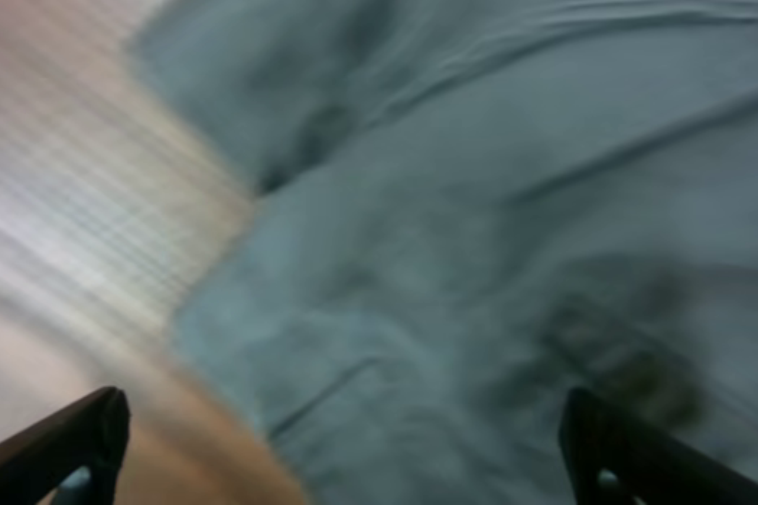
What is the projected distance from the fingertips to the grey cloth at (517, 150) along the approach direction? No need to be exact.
roughly 0.08 m
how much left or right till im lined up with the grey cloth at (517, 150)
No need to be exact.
0.06 m right
